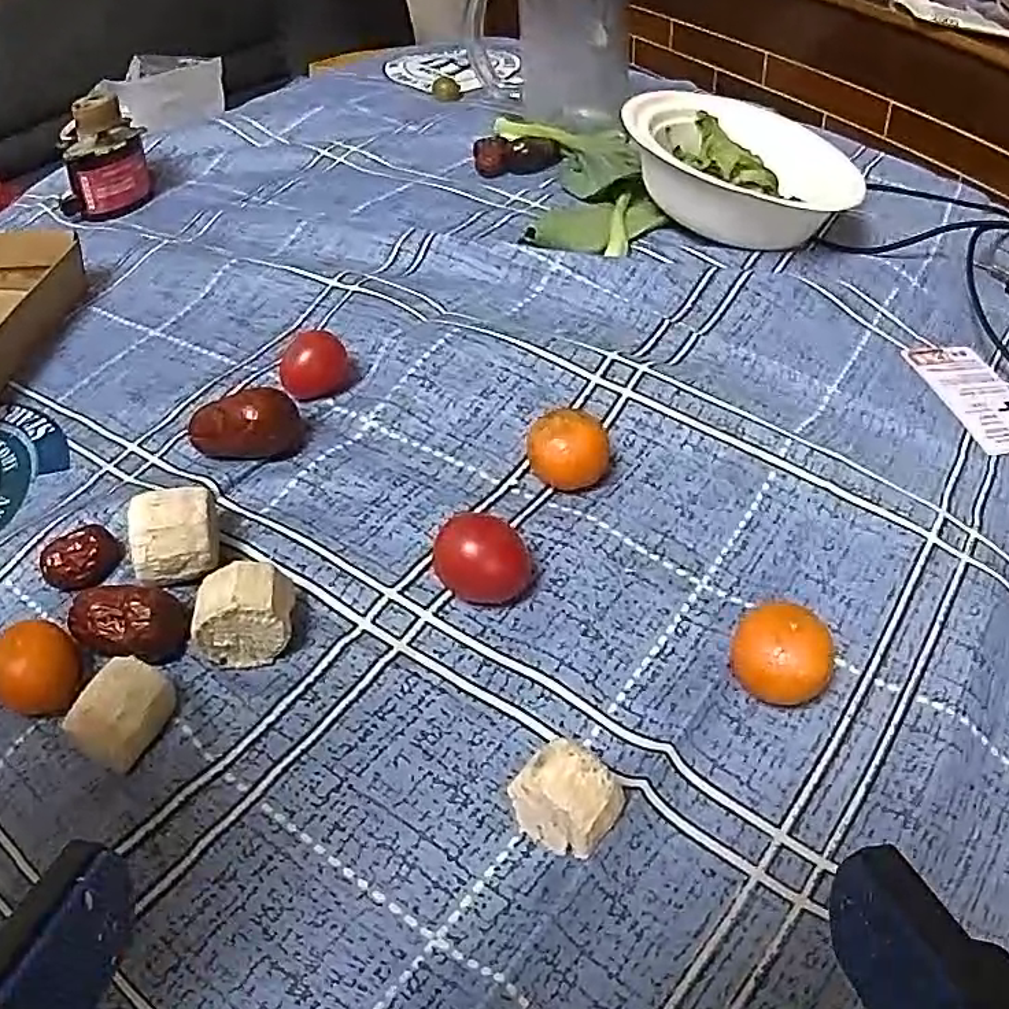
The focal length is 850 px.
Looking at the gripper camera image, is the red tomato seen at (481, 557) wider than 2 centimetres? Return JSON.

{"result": true}

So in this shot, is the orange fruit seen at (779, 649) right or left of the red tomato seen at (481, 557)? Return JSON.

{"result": "right"}

